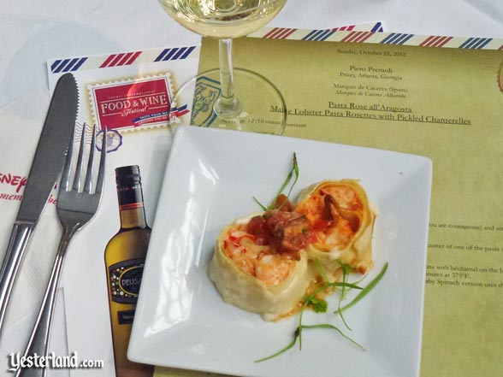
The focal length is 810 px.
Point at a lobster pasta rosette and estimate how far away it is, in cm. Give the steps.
Pixel: (263, 262)
Edges: (248, 310), (288, 204)
Apparent size = √((288 - 248)² + (310 - 204)²) = 113 px
Real size ≈ 6.1 cm
Depth = focal length · real size / apparent size = 810 · 6.1 / 113 = 43.7 cm
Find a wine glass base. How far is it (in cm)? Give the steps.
Pixel: (245, 112)
Edges: (174, 97), (286, 108)
Apparent size = √((286 - 174)² + (108 - 97)²) = 113 px
Real size ≈ 7.2 cm
Depth = focal length · real size / apparent size = 810 · 7.2 / 113 = 51.6 cm
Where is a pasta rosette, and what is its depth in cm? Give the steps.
Pixel: (339, 224)
Edges: (325, 180), (360, 273)
Apparent size = √((360 - 325)² + (273 - 180)²) = 99 px
Real size ≈ 5.5 cm
Depth = focal length · real size / apparent size = 810 · 5.5 / 99 = 45.0 cm
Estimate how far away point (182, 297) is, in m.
0.442
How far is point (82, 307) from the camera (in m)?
0.451
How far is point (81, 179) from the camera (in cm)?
48.2
